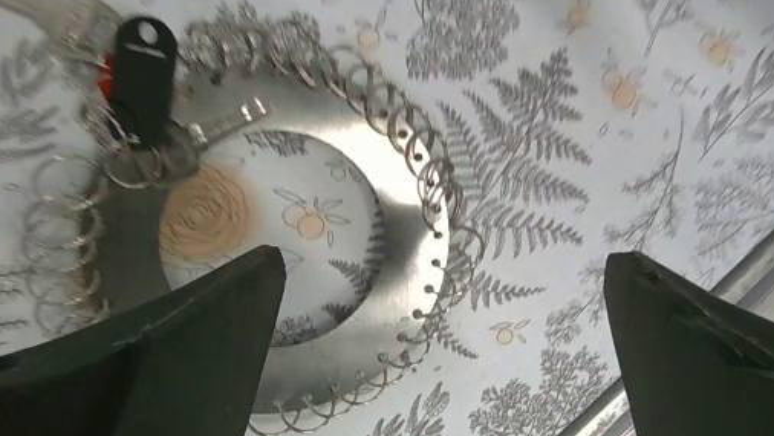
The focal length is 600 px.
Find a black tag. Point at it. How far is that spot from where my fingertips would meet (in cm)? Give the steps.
Where the fingertips would meet: at (441, 264), depth ~ 14.9 cm
Black tag: at (144, 52), depth ~ 20.6 cm
Ahead = object depth - fingertip depth = 20.6 - 14.9 = 5.7 cm
Right of the fingertips ~ -10.5 cm
Down from the fingertips ~ -6.6 cm
Distance = sqrt(ahead**2 + right**2 + down**2) = sqrt(5.7**2 + (-10.5)**2 + (-6.6)**2) = 13.6 cm
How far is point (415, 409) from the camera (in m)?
0.260
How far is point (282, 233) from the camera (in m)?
0.241
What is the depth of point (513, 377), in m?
0.272
